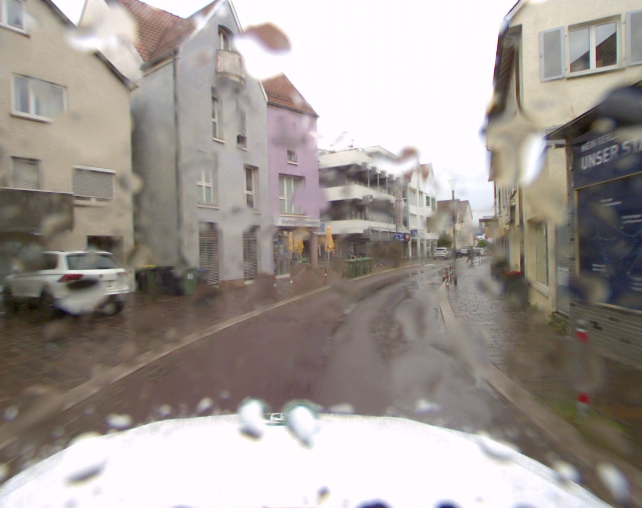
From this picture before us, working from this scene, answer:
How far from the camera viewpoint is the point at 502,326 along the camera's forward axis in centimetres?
871

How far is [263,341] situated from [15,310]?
7.85m

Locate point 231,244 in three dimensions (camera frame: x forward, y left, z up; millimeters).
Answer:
(18039, 4095, 402)

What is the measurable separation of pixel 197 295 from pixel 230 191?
5529mm

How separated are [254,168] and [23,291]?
12536mm

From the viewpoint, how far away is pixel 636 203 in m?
6.00

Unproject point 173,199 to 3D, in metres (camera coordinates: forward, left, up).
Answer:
(15.66, 5.90, 2.09)

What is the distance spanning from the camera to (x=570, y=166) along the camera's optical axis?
751 cm

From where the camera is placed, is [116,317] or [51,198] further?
[51,198]

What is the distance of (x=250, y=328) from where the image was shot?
841 cm

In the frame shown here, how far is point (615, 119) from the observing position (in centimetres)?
636

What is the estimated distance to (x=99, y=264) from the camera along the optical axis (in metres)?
9.23

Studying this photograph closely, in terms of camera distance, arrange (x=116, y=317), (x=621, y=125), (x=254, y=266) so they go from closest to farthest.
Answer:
(x=621, y=125), (x=116, y=317), (x=254, y=266)

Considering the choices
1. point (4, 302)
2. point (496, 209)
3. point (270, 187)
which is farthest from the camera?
point (496, 209)

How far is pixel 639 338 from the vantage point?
238 inches

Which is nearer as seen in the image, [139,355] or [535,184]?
[139,355]

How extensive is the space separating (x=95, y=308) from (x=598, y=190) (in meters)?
9.87

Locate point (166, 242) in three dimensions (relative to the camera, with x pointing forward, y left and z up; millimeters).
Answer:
(16038, 6318, 454)

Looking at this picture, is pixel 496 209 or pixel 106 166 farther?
pixel 496 209

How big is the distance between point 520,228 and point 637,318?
10.4m

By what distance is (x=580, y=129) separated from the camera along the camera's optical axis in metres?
7.21

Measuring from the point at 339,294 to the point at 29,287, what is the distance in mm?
9964

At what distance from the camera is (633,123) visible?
237 inches
